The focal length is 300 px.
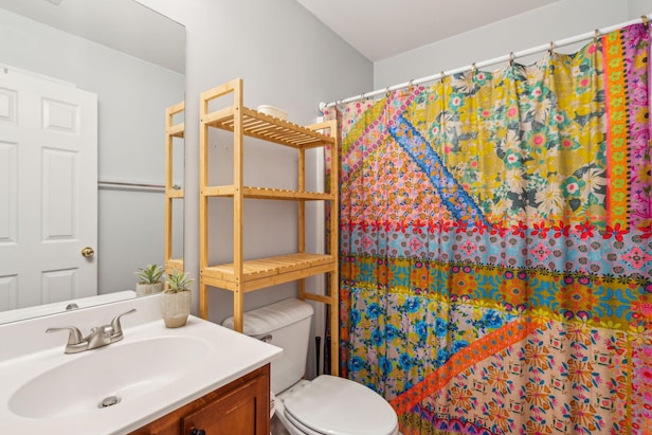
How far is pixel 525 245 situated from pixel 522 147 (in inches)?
17.4

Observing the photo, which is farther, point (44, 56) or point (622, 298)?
point (622, 298)

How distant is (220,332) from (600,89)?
1756 millimetres

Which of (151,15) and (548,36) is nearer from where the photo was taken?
(151,15)

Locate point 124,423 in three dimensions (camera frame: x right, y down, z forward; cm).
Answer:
(-40, 41, 60)

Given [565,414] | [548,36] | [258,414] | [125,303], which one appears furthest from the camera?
[548,36]

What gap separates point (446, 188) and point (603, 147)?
612 millimetres

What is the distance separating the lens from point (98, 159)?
1.02 m

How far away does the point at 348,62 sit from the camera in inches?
86.7

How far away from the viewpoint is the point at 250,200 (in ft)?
4.97

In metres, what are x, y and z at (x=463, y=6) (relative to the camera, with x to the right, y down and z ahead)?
(0.83, -1.27, 1.82)

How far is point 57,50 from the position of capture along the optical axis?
94 cm

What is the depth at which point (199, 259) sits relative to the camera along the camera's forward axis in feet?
4.20

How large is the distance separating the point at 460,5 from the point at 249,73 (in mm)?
1352

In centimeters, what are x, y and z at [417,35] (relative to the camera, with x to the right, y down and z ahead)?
(64, -127, 211)

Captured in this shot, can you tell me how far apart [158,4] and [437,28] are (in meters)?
1.71

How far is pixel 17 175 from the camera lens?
33.9 inches

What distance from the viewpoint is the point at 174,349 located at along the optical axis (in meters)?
1.04

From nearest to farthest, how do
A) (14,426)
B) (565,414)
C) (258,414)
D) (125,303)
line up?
(14,426) → (258,414) → (125,303) → (565,414)

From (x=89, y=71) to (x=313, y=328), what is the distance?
1.65m

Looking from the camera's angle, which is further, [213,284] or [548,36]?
[548,36]

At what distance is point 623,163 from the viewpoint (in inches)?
46.6

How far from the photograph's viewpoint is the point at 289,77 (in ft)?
5.63
